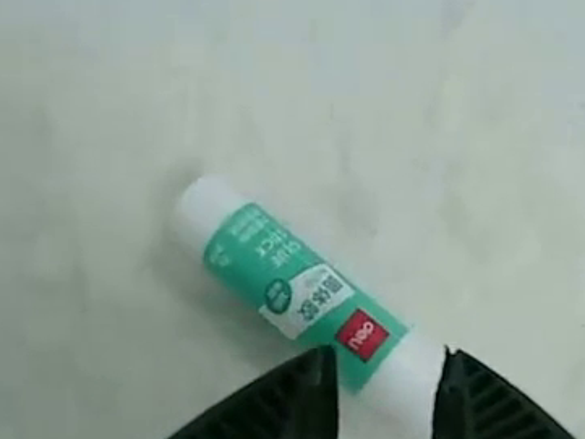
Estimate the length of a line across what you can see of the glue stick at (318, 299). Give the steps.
Physical size ≈ 1.9 cm
Edge pixels: (290, 338), (341, 271)
Size in pixels = √((341 - 290)² + (338 - 271)²) = 84 px
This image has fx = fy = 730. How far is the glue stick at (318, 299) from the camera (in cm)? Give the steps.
Distance from the camera = focal length · physical size / size in pixels = 730 · 1.9 / 84 = 16.5 cm
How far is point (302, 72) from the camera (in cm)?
20.4
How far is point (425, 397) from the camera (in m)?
0.161
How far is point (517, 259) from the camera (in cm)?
19.3
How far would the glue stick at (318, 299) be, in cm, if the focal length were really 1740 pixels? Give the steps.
Distance from the camera = focal length · physical size / size in pixels = 1740 · 1.9 / 84 = 39.4 cm
